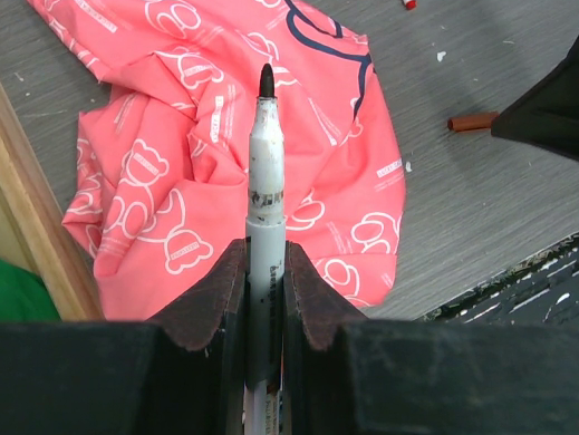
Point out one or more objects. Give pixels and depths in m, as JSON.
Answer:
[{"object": "white pen", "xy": [266, 186], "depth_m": 0.099}]

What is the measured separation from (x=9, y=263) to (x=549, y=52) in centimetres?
49.4

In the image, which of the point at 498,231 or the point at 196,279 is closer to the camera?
the point at 196,279

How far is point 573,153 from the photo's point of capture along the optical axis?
0.878ft

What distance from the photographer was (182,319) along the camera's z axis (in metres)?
0.08

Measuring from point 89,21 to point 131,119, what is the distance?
0.09m

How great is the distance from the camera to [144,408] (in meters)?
0.04

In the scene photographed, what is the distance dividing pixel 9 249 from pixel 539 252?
44.1 cm

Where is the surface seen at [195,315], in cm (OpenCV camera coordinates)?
(-1.8, 1.9, 8.4)

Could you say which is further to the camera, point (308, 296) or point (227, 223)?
point (227, 223)

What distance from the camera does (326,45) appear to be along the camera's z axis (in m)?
0.34

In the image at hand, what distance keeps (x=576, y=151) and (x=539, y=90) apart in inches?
1.67

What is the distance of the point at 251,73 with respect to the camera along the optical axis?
31.8cm

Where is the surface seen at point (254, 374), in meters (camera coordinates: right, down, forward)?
(-0.009, 0.041, 0.116)

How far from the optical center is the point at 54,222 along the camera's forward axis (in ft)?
1.06

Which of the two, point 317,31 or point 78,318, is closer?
point 78,318

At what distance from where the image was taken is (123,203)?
28.7 centimetres

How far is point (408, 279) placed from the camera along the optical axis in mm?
372
